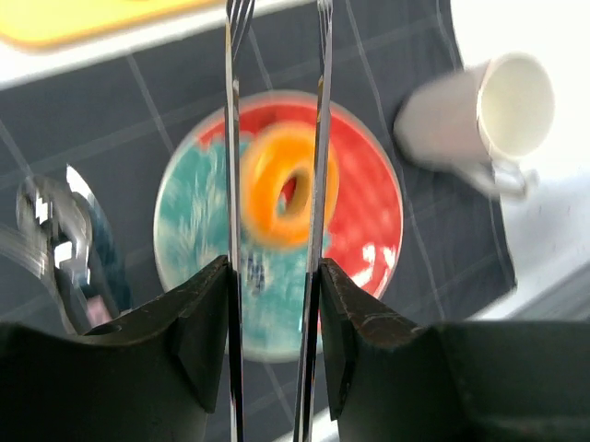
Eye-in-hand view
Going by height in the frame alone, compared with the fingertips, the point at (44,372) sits lower.
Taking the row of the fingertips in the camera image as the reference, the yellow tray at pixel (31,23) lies above it.
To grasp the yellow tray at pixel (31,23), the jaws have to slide left.
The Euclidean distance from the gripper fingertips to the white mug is 19 cm.
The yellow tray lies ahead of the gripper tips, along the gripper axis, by 18 cm.
